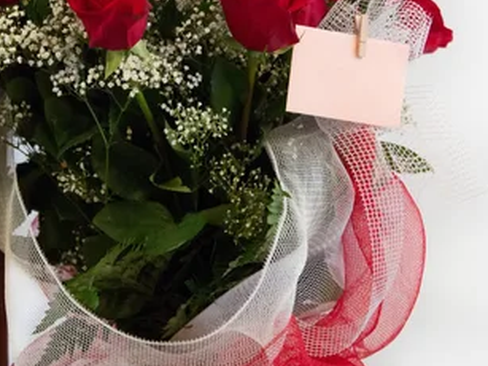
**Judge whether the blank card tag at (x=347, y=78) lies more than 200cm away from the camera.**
nope

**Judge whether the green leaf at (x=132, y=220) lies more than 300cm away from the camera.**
nope

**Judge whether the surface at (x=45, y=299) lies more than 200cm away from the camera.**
nope

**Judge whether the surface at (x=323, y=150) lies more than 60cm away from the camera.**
yep

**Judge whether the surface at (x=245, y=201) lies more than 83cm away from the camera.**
yep

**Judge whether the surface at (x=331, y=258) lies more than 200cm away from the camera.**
nope

